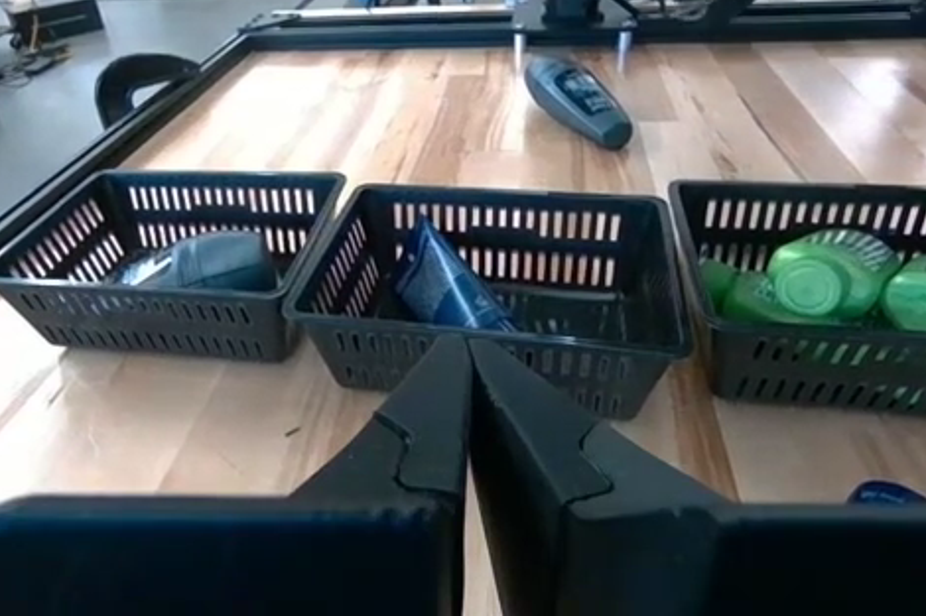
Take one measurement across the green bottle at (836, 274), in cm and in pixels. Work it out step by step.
True span ≈ 4.8 cm
Edges: (769, 274), (893, 274)
Span in pixels = 893 - 769 = 124 px
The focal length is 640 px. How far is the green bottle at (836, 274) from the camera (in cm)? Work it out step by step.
Depth = focal length * true span / span in pixels = 640 * 4.8 / 124 = 24.8 cm
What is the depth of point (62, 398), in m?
0.306
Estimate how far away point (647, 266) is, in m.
0.306
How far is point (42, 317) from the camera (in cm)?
31.7
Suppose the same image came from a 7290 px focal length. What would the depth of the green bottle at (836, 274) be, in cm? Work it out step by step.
Depth = focal length * true span / span in pixels = 7290 * 4.8 / 124 = 282.2 cm
